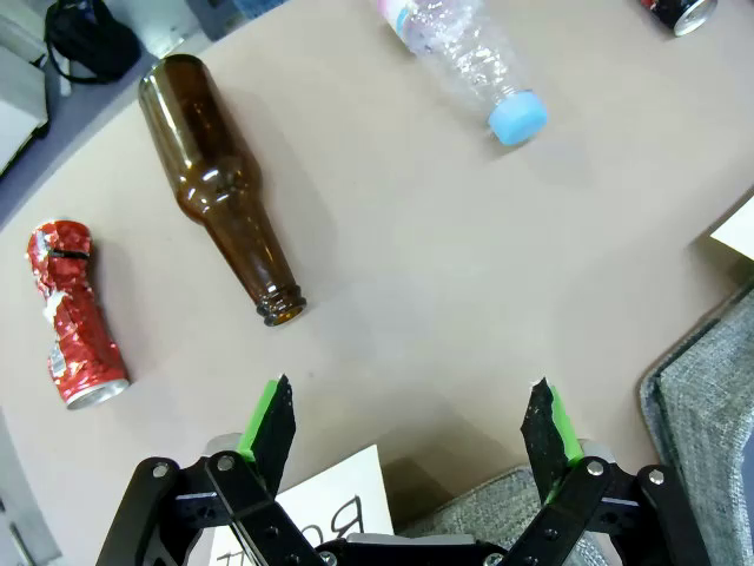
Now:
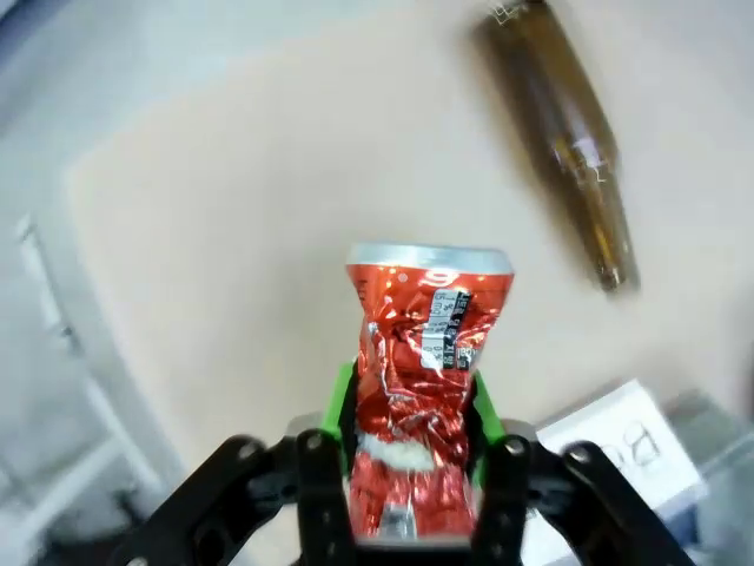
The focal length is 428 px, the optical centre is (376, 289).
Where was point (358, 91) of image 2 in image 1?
[105, 181]
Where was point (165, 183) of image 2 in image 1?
[15, 269]
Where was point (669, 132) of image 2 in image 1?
[390, 130]
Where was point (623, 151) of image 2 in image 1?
[323, 169]
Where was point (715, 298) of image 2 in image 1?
[517, 326]
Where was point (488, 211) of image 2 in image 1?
[186, 264]
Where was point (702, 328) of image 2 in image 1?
[502, 371]
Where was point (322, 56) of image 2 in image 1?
[89, 159]
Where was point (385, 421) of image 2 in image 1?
out of view
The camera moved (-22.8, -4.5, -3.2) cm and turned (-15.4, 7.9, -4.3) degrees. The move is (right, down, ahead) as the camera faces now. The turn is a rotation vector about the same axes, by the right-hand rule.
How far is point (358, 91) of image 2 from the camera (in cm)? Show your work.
In image 1: (105, 181)
Lens distortion: too large to triangulate
Depth ≈ 24.9 cm
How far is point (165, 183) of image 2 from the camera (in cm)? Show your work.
In image 1: (15, 269)
Lens distortion: too large to triangulate
Depth ≈ 26.5 cm
